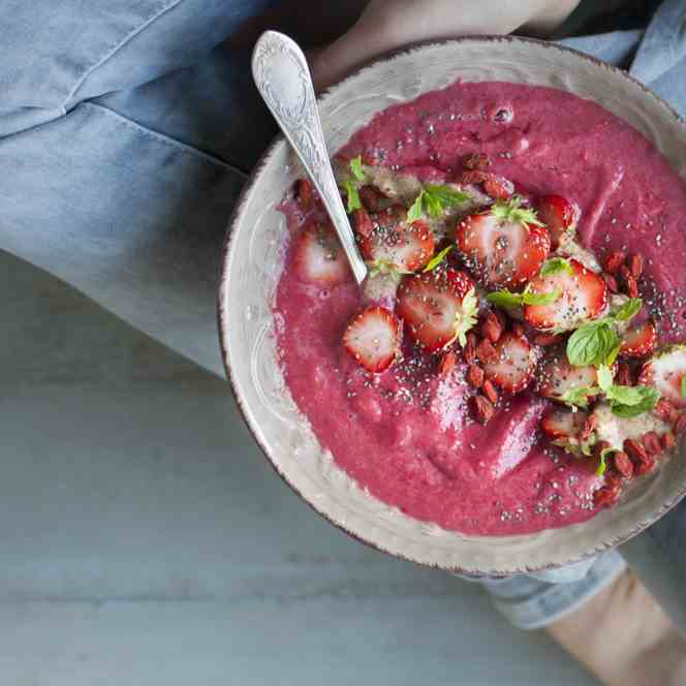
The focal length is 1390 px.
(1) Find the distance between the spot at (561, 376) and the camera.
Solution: about 0.558 meters
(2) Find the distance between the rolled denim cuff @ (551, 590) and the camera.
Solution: about 0.738 meters
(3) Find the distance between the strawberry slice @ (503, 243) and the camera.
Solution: about 0.543 meters
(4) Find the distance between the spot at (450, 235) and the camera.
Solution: about 0.555 meters
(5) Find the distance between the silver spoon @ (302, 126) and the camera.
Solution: about 0.532 meters
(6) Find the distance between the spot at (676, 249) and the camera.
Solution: about 0.550 meters
